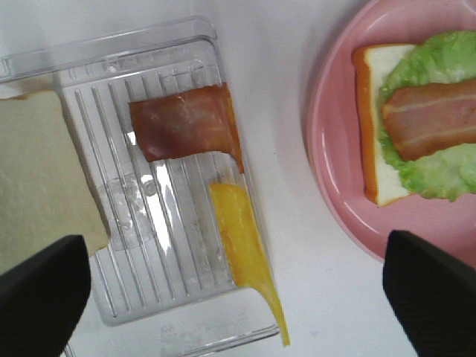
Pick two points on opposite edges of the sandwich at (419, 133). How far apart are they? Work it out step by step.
True size ≈ 10.5 cm
Endpoints: (414, 43), (424, 197)
Size in pixels = sqrt((424 - 414)^2 + (197 - 43)^2) = 154 px
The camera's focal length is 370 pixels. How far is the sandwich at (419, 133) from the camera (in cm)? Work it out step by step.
Depth = focal length * true size / size in pixels = 370 * 10.5 / 154 = 25.2 cm
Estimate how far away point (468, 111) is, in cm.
24.8
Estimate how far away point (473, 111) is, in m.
0.248
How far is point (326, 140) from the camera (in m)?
0.260
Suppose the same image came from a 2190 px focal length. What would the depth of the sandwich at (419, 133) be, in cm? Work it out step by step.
Depth = focal length * true size / size in pixels = 2190 * 10.5 / 154 = 149.3 cm
